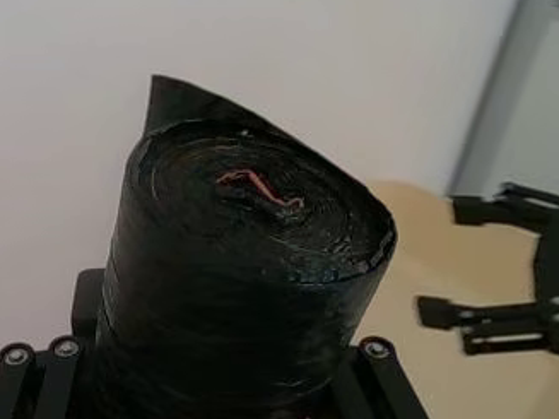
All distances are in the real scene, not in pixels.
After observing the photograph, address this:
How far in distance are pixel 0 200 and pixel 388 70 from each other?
14.22 inches

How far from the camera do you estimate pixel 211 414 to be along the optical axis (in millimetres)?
121

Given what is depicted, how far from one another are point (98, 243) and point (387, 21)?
0.947 ft

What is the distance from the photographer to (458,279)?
23.21 inches

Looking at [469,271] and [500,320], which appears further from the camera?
[469,271]

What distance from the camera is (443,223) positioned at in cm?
59.5

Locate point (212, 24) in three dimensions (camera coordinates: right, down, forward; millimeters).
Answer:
(-34, -94, 344)

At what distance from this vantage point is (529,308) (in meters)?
0.328

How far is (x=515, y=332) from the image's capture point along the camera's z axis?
324 mm

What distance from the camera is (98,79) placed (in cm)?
28.9

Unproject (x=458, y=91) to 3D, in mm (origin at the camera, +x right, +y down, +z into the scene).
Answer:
(175, -117, 706)

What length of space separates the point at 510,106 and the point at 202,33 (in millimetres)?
516

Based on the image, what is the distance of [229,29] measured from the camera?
0.357 metres

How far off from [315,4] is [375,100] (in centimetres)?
14.8

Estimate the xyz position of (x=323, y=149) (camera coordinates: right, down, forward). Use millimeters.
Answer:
(32, -45, 521)

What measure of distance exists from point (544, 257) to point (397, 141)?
294 millimetres

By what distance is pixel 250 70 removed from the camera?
0.392 meters

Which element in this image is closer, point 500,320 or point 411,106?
point 500,320

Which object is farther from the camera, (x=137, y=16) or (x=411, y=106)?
(x=411, y=106)

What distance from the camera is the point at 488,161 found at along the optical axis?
802 millimetres

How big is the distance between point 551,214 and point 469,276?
0.727 feet
